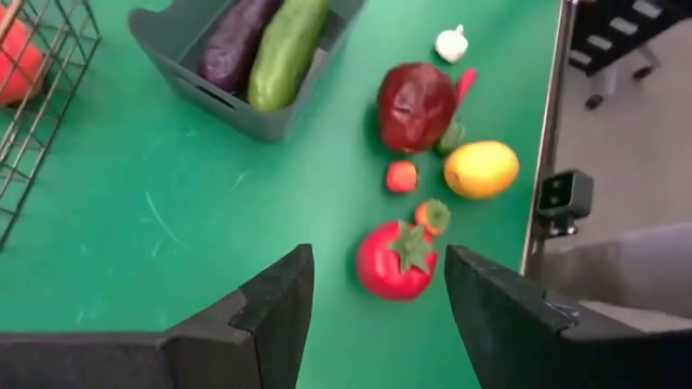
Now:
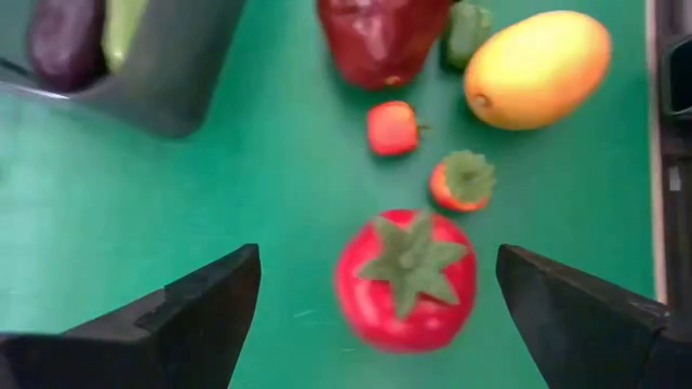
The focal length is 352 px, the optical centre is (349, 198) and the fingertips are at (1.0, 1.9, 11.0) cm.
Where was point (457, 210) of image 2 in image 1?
[428, 231]
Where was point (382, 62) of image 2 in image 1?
[411, 141]
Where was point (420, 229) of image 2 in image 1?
[417, 232]
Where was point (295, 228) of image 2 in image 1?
[328, 220]
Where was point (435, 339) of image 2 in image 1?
[412, 291]
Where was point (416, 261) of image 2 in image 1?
[413, 248]
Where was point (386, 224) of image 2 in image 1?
[403, 224]
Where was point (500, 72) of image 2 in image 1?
[466, 165]
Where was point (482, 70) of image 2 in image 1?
[458, 160]
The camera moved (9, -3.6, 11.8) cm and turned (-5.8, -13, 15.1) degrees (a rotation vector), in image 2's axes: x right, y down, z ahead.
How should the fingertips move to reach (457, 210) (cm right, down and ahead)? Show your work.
In image 1: (428, 231)
Lens distortion: small
Without the rotation = (428, 231) rotated by (5.8, 13, -15.1) degrees = (519, 162)
Shift in x = 519 - 457 = 62 px
Pixels from centre = 519 - 349 = 170 px
Depth = (focal length × move right - pixels from centre × move ahead) / shift = (352 × 9 - 170 × 11.8) / 62 = (3168 - 2006) / 62 = 1162 / 62 = 18.7 cm
Right of the camera = (x - centre x) × depth / focal length = (457 - 349) × 18.7 / 352 = 5.7 cm
Down from the camera = (y - centre y) × depth / focal length = (210 - 198) × 18.7 / 352 = 0.6 cm
From the fingertips = (right, down, depth) - fingertips = (5.7, 0.6, 18.7) - (1.0, 1.9, 11.0) = (4.7, -1.3, 7.7) cm
Between the fingers? no
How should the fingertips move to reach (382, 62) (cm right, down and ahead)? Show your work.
In image 1: (411, 141)
Lens distortion: small
Without the rotation = (411, 141) rotated by (5.8, 13, -15.1) degrees = (476, 72)
Shift in x = 476 - 382 = 94 px
Pixels from centre = 476 - 349 = 127 px
Depth = (focal length × move right - pixels from centre × move ahead) / shift = (352 × 9 - 127 × 11.8) / 94 = (3168 - 1498.6) / 94 = 1669.4 / 94 = 17.8 cm
Right of the camera = (x - centre x) × depth / focal length = (382 - 349) × 17.8 / 352 = 1.7 cm
Down from the camera = (y - centre y) × depth / focal length = (62 - 198) × 17.8 / 352 = -6.9 cm
From the fingertips = (right, down, depth) - fingertips = (1.7, -6.9, 17.8) - (1.0, 1.9, 11.0) = (0.7, -8.8, 6.8) cm
Between the fingers? no
